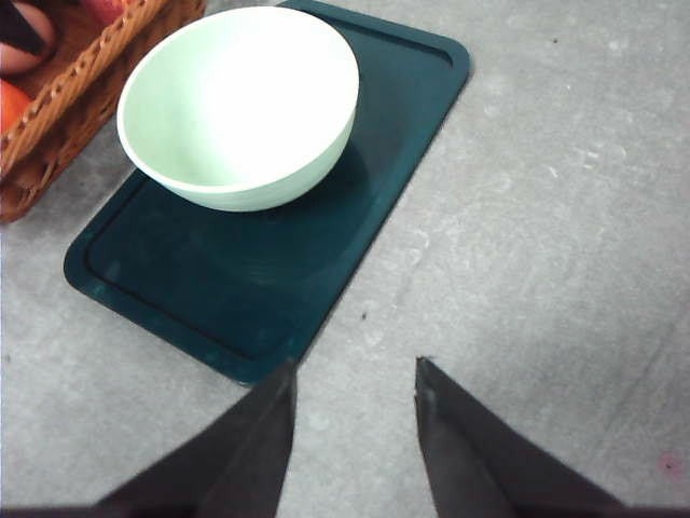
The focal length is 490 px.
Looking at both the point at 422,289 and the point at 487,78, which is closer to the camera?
the point at 422,289

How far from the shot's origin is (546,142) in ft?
1.003

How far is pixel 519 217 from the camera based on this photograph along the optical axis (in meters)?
0.285

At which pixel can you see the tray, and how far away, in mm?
[216,292], 279 mm

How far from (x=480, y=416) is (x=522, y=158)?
24.2cm

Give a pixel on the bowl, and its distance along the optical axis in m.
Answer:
(237,103), 0.321 m

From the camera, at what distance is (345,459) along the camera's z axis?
23.8cm

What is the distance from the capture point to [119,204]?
31.2cm

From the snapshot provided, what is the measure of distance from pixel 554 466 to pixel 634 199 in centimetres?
25.3

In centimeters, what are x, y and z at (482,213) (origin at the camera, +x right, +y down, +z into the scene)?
(7.6, -2.6, 28.9)

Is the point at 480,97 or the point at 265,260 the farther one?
the point at 480,97

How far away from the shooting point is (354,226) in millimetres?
290

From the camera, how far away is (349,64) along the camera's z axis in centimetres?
26.8

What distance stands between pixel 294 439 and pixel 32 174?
0.233m

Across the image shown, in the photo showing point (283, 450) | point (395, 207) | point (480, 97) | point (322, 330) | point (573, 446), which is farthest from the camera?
point (480, 97)

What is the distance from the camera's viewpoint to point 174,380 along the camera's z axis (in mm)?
262

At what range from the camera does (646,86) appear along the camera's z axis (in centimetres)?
31.6

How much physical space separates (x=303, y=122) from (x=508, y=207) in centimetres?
13.9

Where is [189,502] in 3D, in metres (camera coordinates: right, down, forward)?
(-0.023, 0.034, 0.068)
